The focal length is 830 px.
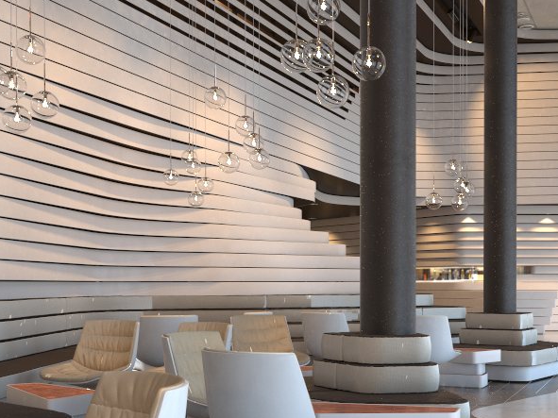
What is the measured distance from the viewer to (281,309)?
34.2 feet

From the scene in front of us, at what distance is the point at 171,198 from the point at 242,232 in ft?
3.80

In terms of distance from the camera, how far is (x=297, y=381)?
3.44 metres

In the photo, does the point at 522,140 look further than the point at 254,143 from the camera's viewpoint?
Yes

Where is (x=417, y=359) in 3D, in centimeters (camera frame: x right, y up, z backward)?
(88, -96, -518)

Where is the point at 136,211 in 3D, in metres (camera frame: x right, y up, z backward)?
(-1.63, -0.04, -9.67)

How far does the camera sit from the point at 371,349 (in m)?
5.16

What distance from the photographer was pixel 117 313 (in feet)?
32.3

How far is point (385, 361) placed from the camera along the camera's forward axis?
5.15 m

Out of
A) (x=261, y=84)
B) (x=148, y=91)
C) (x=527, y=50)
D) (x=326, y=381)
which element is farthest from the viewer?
(x=527, y=50)

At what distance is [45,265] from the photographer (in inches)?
324

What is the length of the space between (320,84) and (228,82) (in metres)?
6.69

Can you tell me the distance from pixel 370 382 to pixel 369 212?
112 cm

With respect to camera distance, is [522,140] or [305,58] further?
[522,140]

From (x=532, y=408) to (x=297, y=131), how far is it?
6.97 m

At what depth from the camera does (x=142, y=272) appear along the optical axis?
1006 centimetres

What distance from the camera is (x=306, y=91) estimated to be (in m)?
13.2

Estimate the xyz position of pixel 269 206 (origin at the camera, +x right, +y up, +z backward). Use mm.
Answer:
(-126, 33, -11530)

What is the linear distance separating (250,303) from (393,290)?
17.2ft

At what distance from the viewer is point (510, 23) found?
965 cm

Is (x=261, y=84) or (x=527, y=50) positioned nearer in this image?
(x=261, y=84)

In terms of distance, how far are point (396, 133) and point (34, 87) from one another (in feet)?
11.9

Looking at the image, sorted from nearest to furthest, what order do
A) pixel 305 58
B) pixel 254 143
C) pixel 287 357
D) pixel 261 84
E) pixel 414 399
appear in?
1. pixel 287 357
2. pixel 305 58
3. pixel 414 399
4. pixel 254 143
5. pixel 261 84
